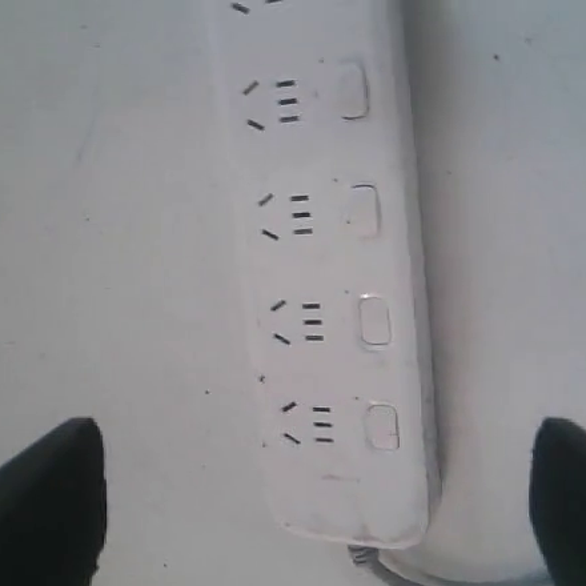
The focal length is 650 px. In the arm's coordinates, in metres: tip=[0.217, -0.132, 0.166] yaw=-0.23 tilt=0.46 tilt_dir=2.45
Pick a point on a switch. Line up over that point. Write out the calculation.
Switch: pixel (382, 420)
Spot straight below the gripper: (473, 316)
Error right in the picture ≈ -0.026 m
Error up in the picture ≈ -0.036 m
Picture right, in the arm's axes = (cos(yaw), sin(yaw)) = (cos(-0.23), sin(-0.23)) = (0.974, -0.228)
Picture up, in the arm's axes = (-sin(yaw), cos(yaw)) = (0.228, 0.974)
Move = error right × picture right + error up × picture up = -0.026 × (0.974, -0.228) + (-0.036) × (0.228, 0.974) = (-0.034, -0.029) m
New position = tip + move = (0.217, -0.132) + (-0.034, -0.029) = (0.183, -0.161) m
Distance to move = √((-0.034)² + (-0.029)²) = 0.045 m
Lined up before the move (within 0.02 m)? 0.045 ≥ 0.02, so no
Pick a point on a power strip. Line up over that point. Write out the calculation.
Power strip: pixel (314, 92)
Spot straight below the gripper: (473, 316)
Error right in the picture ≈ -0.052 m
Error up in the picture ≈ 0.082 m
Picture right, in the arm's axes = (cos(yaw), sin(yaw)) = (cos(-0.23), sin(-0.23)) = (0.974, -0.228)
Picture up, in the arm's axes = (-sin(yaw), cos(yaw)) = (0.228, 0.974)
Move = error right × picture right + error up × picture up = -0.052 × (0.974, -0.228) + 0.082 × (0.228, 0.974) = (-0.032, 0.092) m
New position = tip + move = (0.217, -0.132) + (-0.032, 0.092) = (0.185, -0.040) m
Distance to move = √((-0.032)² + 0.092²) = 0.097 m
Lined up before the move (within 0.02 m)? 0.097 ≥ 0.02, so no
